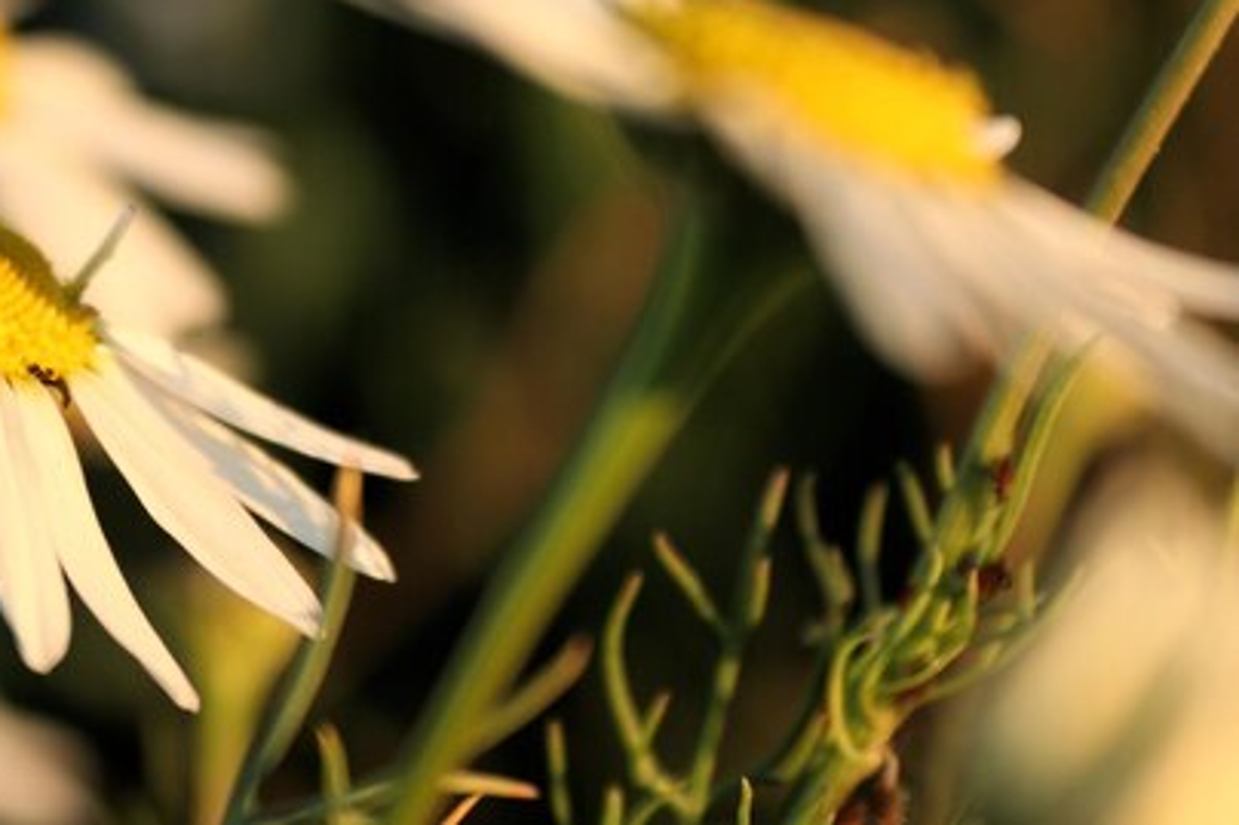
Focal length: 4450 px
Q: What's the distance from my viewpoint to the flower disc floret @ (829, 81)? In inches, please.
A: 6.2 inches
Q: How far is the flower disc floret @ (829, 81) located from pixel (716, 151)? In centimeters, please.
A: 1.0 centimeters
